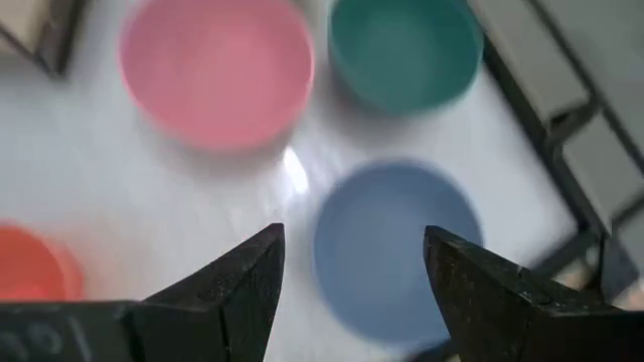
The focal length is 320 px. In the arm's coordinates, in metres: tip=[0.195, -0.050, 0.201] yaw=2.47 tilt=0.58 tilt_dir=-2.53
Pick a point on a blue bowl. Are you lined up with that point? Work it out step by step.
Blue bowl: at (396, 250)
Spot straight below the gripper: (296, 245)
Error right in the picture ≈ 0.100 m
Error up in the picture ≈ -0.006 m
Picture right, in the arm's axes = (cos(yaw), sin(yaw)) = (cos(2.47), sin(2.47)) = (-0.783, 0.622)
Picture up, in the arm's axes = (-sin(yaw), cos(yaw)) = (-0.622, -0.783)
Move = error right × picture right + error up × picture up = 0.100 × (-0.783, 0.622) + (-0.006) × (-0.622, -0.783) = (-0.075, 0.067) m
Goal = tip + move = (0.195, -0.050) + (-0.075, 0.067) = (0.120, 0.017) m
Length of the move = √((-0.075)² + 0.067²) = 0.101 m
Lined up (within 0.02 m)? 0.101 ≥ 0.02, so no
